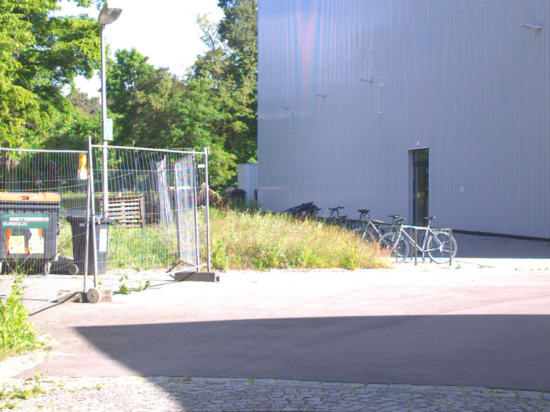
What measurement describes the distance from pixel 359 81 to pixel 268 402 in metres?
44.9

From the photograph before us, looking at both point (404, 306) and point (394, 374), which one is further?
point (404, 306)

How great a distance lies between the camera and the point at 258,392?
27.9 ft

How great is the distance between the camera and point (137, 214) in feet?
98.5

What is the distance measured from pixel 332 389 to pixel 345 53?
46942 mm

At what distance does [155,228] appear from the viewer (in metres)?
25.3

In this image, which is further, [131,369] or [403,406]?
[131,369]

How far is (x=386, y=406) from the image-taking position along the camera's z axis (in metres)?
8.04

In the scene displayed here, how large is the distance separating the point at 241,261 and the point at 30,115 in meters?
41.6

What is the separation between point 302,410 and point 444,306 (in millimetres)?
6903

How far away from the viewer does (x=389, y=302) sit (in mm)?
15043

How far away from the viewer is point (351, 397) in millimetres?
8385

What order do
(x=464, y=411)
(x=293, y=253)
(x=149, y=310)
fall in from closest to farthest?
1. (x=464, y=411)
2. (x=149, y=310)
3. (x=293, y=253)

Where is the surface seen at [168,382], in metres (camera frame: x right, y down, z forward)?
(-0.82, 1.35, 9.06)

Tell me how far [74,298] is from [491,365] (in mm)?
6818

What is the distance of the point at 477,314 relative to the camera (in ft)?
45.1

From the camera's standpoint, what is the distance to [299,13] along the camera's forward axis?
64290 millimetres

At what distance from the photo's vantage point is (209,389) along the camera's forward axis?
860 centimetres

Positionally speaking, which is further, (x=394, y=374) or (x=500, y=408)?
(x=394, y=374)

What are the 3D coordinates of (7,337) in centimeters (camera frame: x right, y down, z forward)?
(-240, 117, 1054)

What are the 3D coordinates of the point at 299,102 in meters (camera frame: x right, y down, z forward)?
(1.35, -5.62, 64.36)

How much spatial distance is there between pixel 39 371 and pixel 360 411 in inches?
124

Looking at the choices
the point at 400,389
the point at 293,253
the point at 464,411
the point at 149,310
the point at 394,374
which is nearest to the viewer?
the point at 464,411
